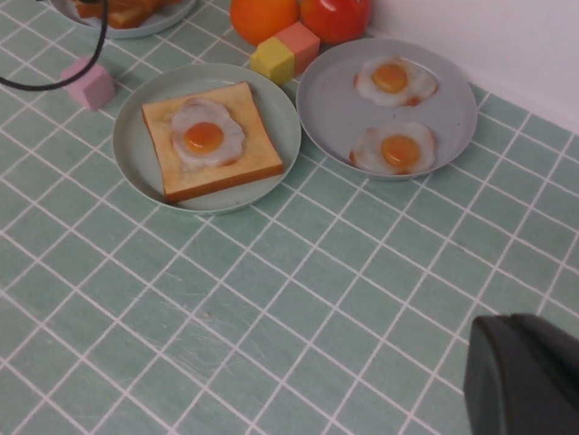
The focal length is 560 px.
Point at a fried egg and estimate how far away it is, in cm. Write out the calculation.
Pixel: (204, 137)
Opposite edges: (172, 134), (242, 130)
Span in the image = sqrt((242 - 172)^2 + (134 - 130)^2) = 70 px
Real span ≈ 7.0 cm
Depth = focal length * real span / span in the image = 560 * 7.0 / 70 = 56.0 cm
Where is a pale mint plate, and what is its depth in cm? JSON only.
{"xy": [131, 152], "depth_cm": 57.4}
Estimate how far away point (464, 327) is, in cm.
48.9
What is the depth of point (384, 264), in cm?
52.0
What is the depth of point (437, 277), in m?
0.51
